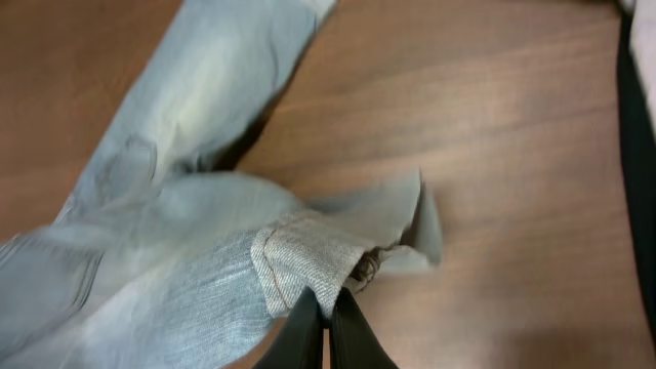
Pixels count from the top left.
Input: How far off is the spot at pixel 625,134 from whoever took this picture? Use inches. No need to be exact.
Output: 11
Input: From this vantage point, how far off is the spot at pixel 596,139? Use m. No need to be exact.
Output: 0.30
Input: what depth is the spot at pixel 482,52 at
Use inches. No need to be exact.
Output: 13
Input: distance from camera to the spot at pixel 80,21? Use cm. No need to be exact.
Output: 60
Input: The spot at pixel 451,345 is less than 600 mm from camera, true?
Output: yes
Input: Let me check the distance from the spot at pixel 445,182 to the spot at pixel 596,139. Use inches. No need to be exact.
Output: 5
